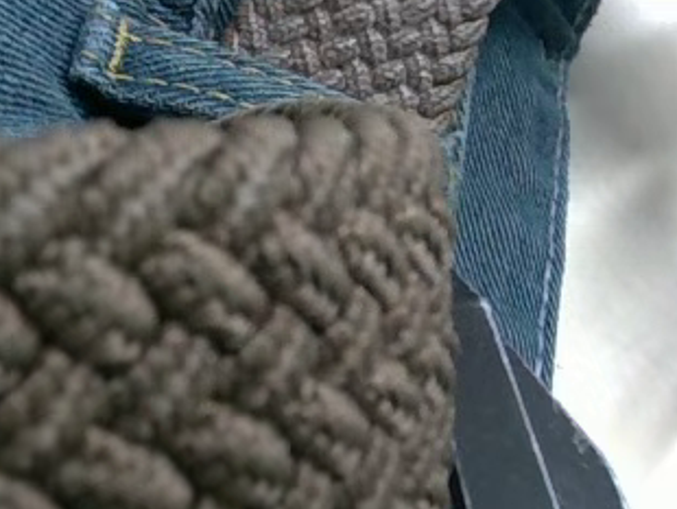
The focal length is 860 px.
(1) Okay, the spot at pixel (219, 84) versus the braided belt at (29, 440): which one's closer to the camera?
Solution: the braided belt at (29, 440)
(2) Give the depth of the spot at pixel (630, 258) relative to the camera. Give it in metres.
Solution: approx. 0.187 m
(3) depth from camera for the spot at pixel (53, 503)
Give it in metres.
Solution: approx. 0.045 m
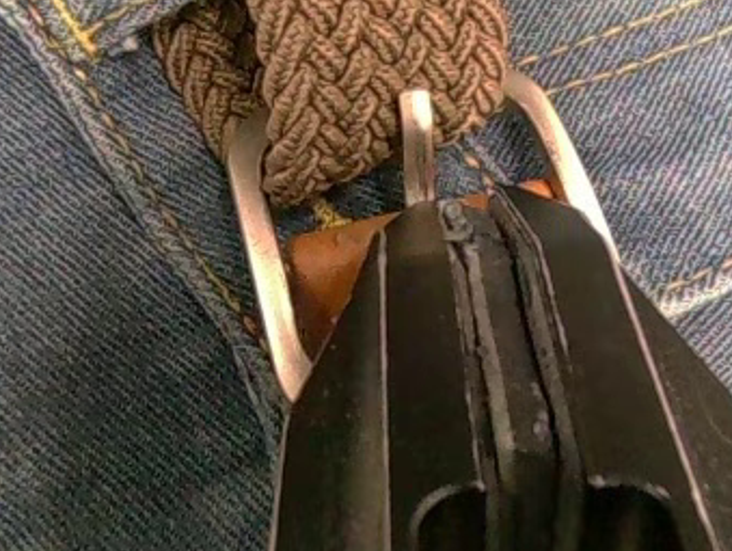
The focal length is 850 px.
(4) Give the depth of the silver buckle at (415, 156) relative to the camera. Give it in metres.
Solution: approx. 0.101 m
(5) depth from camera for the spot at pixel (18, 78)
Give it in metres.
Solution: approx. 0.119 m
